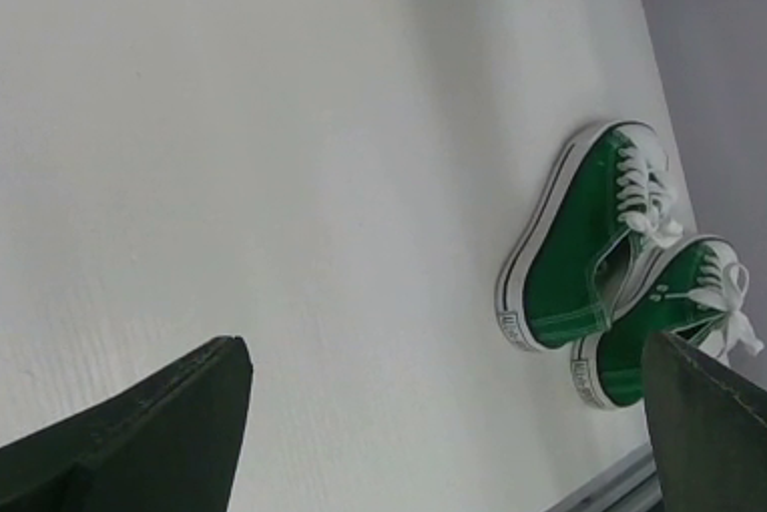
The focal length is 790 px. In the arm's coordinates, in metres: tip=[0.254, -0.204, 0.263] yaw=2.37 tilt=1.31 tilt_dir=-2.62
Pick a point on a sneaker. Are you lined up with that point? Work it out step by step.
Sneaker: at (599, 223)
Spot straight below the gripper: (11, 437)
Error right in the picture ≈ 0.358 m
Error up in the picture ≈ 0.173 m
Picture right, in the arm's axes = (cos(yaw), sin(yaw)) = (cos(2.37), sin(2.37)) = (-0.717, 0.697)
Picture up, in the arm's axes = (-sin(yaw), cos(yaw)) = (-0.697, -0.717)
Move = error right × picture right + error up × picture up = 0.358 × (-0.717, 0.697) + 0.173 × (-0.697, -0.717) = (-0.377, 0.125) m
Goal = tip + move = (0.254, -0.204) + (-0.377, 0.125) = (-0.123, -0.079) m
Distance to move = √((-0.377)² + 0.125²) = 0.397 m
Lined up (within 0.02 m)? 0.397 ≥ 0.02, so no
